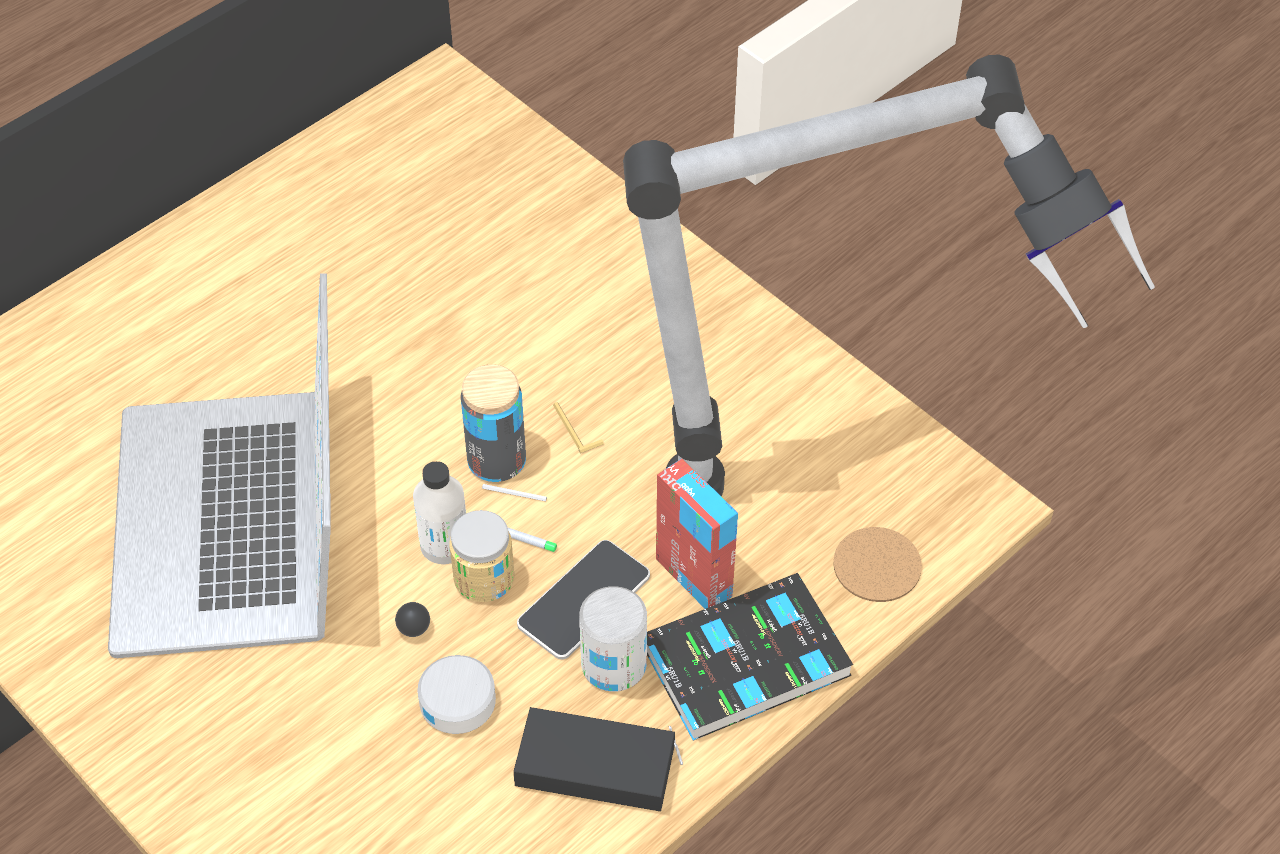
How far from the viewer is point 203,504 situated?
8.197ft

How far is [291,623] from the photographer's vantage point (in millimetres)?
2398

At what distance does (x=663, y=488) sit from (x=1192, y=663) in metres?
1.385

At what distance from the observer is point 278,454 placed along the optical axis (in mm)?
2542

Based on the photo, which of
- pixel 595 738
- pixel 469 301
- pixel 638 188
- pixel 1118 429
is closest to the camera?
pixel 638 188

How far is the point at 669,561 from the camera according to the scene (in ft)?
7.990

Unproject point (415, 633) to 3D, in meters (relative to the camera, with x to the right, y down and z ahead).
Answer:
(-0.254, 0.234, 2.379)

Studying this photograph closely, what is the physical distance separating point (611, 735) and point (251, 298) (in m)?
0.808

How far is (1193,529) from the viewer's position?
3535 millimetres

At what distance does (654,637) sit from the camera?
7.784 feet

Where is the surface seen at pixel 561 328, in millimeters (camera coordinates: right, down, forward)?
(-100, -126, 2681)

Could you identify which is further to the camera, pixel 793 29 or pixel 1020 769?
pixel 793 29

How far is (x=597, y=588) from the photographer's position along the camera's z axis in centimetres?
243.2

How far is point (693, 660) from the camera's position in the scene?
235.4cm

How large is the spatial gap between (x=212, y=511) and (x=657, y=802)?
25.66 inches

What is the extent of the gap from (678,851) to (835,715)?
343mm

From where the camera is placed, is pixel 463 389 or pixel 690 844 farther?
pixel 690 844
